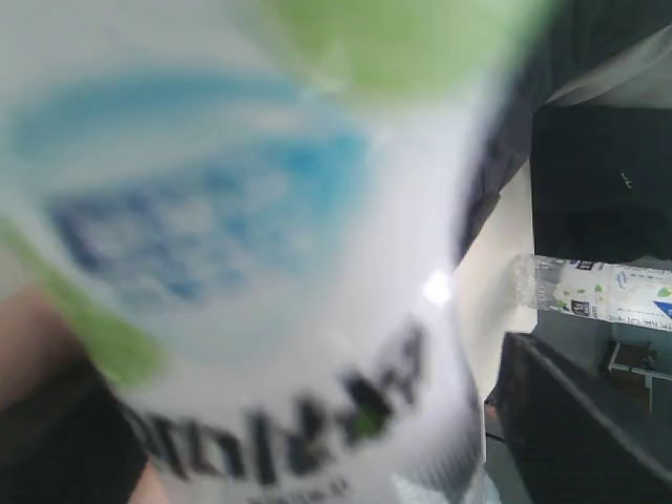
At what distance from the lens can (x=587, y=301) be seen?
0.536 metres

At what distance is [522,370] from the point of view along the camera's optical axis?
10.7 cm

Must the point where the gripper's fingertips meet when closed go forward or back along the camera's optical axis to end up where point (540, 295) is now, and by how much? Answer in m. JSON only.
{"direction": "forward", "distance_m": 0.455}

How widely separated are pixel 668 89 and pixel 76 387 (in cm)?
61.3

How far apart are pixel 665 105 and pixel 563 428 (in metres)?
0.576

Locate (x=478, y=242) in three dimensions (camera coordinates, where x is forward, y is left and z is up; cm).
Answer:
(51.7, -14.4, -1.3)

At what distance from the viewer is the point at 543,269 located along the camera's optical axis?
0.576 meters

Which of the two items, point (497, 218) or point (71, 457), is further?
point (497, 218)

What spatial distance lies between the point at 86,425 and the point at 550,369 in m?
0.082

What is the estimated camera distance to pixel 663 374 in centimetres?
371.9

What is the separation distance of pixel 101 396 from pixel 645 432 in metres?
0.087

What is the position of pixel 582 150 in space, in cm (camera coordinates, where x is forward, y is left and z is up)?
(62.7, -29.8, 9.4)

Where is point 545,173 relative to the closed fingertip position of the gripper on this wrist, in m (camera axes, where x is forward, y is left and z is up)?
(0.538, -0.266, 0.101)

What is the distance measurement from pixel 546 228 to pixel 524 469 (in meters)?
0.644

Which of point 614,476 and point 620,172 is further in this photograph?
point 620,172

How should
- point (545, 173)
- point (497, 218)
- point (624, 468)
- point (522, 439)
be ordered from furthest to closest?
1. point (545, 173)
2. point (497, 218)
3. point (522, 439)
4. point (624, 468)

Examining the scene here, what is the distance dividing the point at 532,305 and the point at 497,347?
0.064 metres

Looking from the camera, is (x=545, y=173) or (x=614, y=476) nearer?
(x=614, y=476)

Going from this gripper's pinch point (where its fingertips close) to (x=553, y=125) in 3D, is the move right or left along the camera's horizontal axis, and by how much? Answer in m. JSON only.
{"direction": "right", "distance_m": 0.263}

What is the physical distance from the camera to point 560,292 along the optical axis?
55.4 centimetres

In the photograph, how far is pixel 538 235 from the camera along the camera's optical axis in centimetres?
69.4

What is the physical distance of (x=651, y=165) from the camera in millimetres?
597

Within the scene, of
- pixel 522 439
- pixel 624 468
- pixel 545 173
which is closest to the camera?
pixel 624 468

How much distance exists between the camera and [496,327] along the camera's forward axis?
57.2 cm

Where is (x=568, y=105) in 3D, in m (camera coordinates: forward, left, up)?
(0.613, -0.276, 0.145)

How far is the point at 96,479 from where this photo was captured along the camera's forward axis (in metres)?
0.088

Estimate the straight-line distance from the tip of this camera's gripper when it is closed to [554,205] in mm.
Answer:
637
